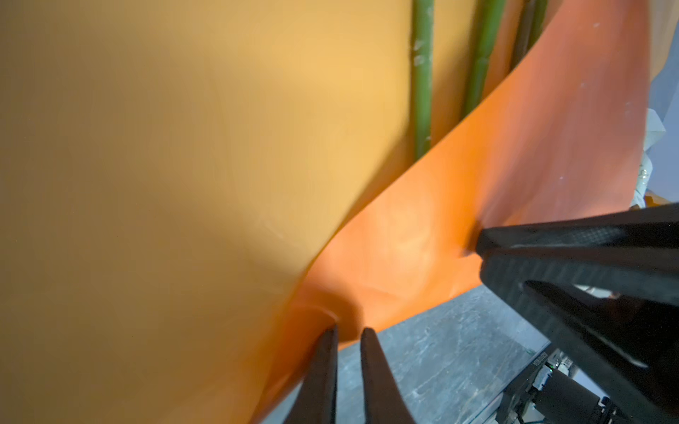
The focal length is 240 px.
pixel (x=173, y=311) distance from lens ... 62 mm.
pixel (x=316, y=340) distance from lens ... 90 mm.
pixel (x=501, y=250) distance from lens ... 98 mm.
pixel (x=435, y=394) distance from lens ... 173 mm.
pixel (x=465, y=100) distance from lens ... 94 mm.
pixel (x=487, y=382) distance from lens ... 238 mm.
